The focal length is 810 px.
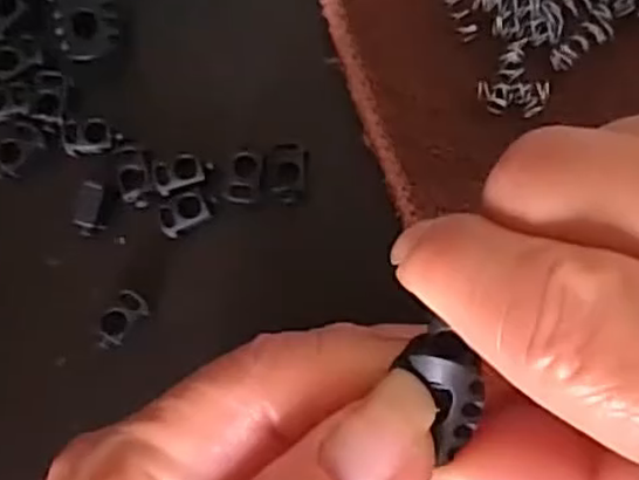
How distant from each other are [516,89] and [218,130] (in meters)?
0.08

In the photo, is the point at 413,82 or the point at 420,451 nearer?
the point at 420,451

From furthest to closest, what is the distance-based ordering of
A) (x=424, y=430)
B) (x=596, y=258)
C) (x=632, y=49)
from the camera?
(x=632, y=49) → (x=424, y=430) → (x=596, y=258)

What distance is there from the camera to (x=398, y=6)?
8.52 inches

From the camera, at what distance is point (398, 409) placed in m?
0.13

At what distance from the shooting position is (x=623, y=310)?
10.3 centimetres

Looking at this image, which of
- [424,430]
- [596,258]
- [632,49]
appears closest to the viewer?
[596,258]

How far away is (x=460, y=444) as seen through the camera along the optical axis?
13.7 cm

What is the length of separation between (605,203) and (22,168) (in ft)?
0.52

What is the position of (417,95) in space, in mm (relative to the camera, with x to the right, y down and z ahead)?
(26, -38, 213)

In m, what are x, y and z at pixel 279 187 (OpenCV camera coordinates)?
(-0.010, -0.013, 0.213)

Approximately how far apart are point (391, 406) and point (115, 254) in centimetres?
11.1

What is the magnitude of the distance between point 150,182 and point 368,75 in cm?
6.3

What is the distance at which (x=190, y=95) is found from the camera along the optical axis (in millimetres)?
223

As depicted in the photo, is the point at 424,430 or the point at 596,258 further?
the point at 424,430

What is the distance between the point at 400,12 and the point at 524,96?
40 millimetres

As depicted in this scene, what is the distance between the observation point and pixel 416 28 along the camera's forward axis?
0.706 ft

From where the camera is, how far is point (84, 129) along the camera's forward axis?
217mm

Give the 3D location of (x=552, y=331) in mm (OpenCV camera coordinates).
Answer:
(31, 12, 107)

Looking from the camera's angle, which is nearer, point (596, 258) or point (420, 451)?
point (596, 258)

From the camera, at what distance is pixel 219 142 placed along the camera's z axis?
221 mm

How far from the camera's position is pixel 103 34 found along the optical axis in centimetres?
21.8
